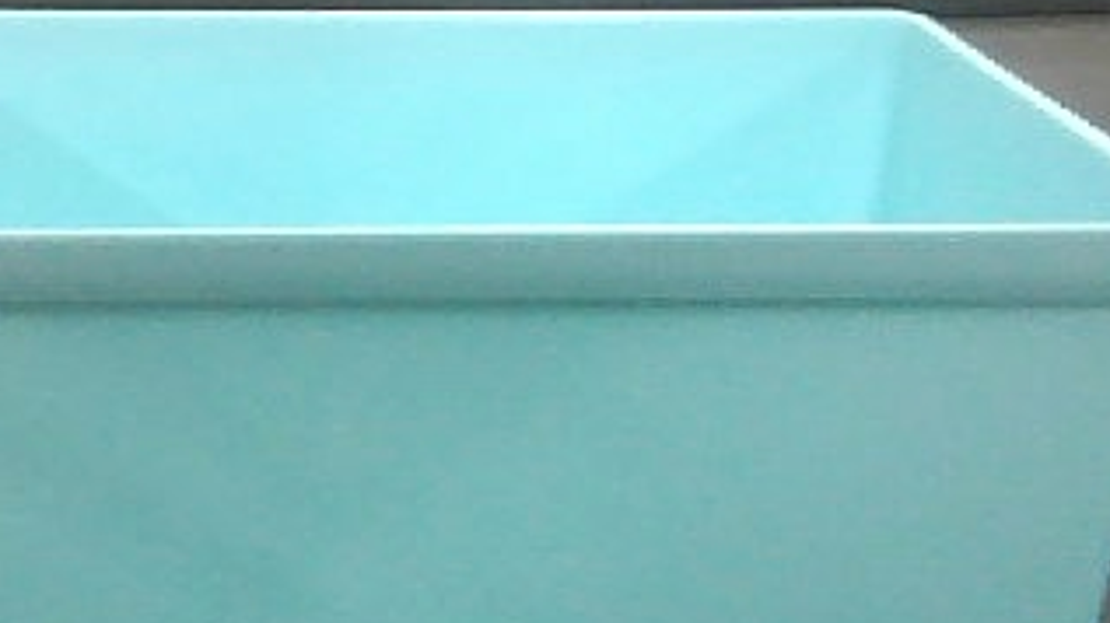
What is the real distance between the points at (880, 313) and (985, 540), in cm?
5.3
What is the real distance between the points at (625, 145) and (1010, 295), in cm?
23.8
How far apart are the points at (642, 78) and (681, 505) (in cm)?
23.3
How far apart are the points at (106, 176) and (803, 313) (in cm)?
29.0
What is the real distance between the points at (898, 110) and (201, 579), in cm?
29.2
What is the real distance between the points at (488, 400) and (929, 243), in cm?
8.4
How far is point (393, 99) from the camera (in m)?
0.529
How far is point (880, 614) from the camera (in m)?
0.339
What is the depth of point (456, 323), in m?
0.317
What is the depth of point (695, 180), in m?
0.533
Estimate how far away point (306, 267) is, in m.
0.310
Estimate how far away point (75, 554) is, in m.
0.340
